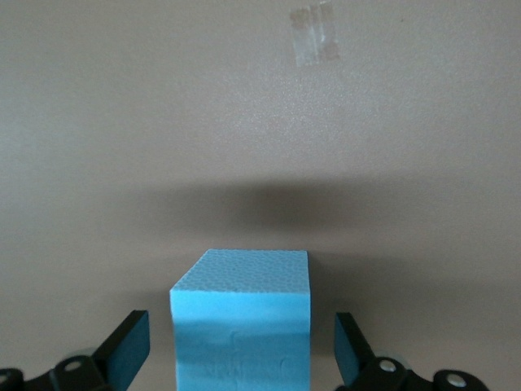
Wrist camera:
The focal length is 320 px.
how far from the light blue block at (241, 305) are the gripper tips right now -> 4 centimeters from the fingertips.
